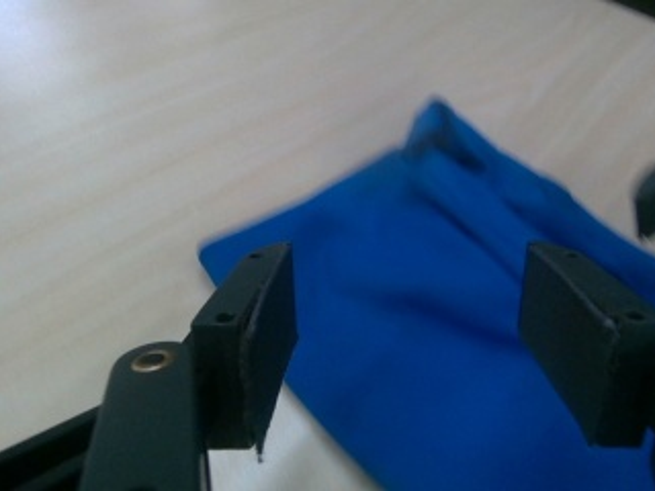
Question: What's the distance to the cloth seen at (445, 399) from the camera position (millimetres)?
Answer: 152

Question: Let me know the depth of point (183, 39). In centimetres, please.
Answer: 29.4

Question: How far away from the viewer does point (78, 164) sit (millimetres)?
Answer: 219

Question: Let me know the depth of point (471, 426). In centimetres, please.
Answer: 14.6

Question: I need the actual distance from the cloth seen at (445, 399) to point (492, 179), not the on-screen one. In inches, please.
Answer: 4.5

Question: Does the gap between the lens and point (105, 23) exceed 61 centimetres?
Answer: nope

